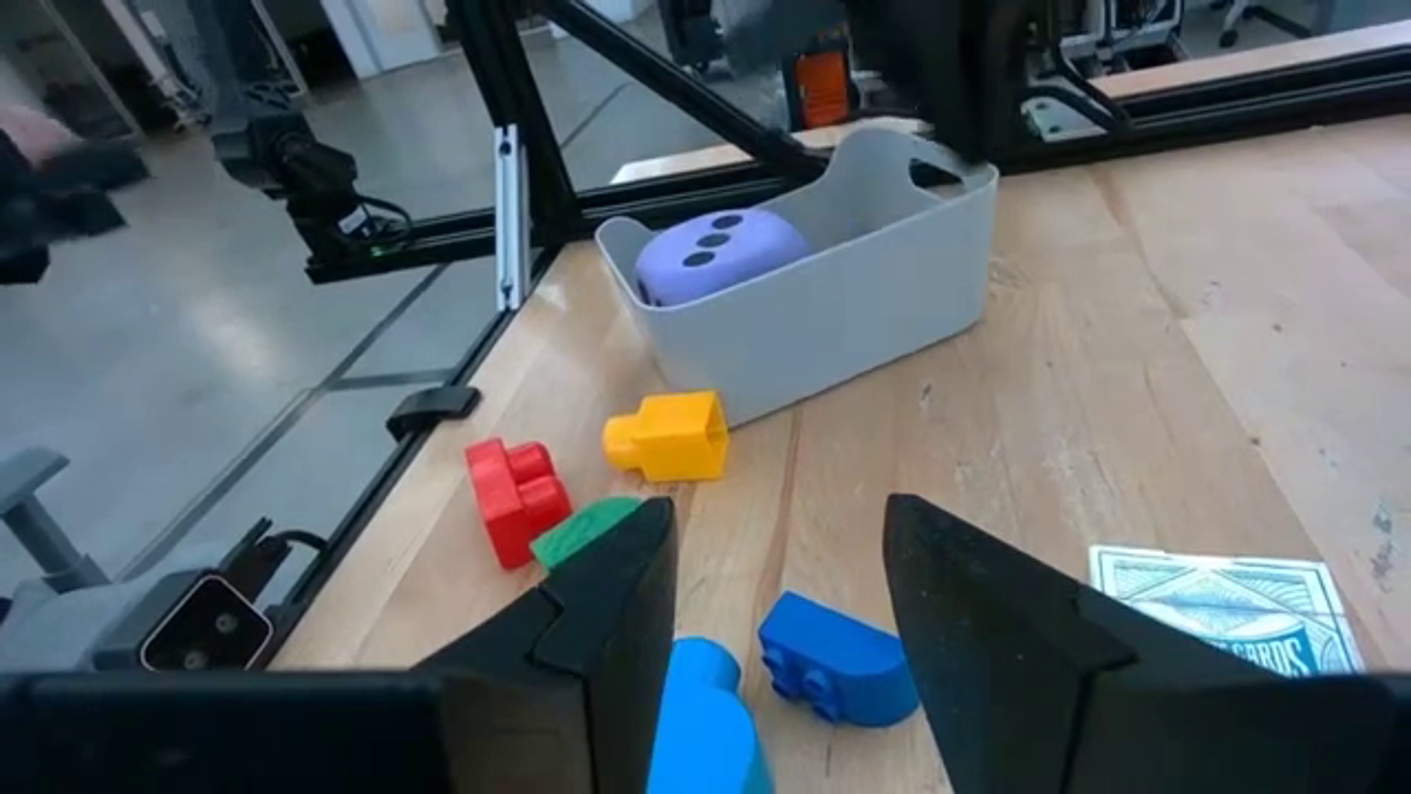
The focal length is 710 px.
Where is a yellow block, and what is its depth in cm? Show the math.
Location: (666, 433)
Opposite edges: (602, 443), (727, 433)
Apparent span = √((727 − 602)² + (443 − 433)²) = 125 px
Actual span ≈ 6.2 cm
Distance = focal length × actual span ÷ apparent span = 710 × 6.2 ÷ 125 = 35.2 cm
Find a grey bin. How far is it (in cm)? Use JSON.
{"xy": [865, 248], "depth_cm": 33.2}
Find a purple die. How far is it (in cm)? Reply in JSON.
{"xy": [711, 254], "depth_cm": 35.1}
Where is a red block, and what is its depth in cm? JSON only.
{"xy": [512, 497], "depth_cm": 32.2}
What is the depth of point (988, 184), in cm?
34.3
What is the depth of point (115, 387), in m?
2.745
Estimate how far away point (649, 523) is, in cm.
9.3
